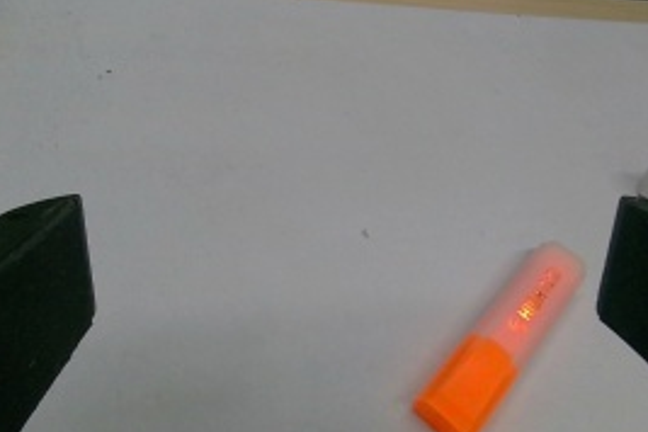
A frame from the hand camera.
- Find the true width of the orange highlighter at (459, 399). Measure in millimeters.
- Best guess: 24 millimeters.
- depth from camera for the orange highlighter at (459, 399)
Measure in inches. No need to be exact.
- Its depth is about 8 inches.
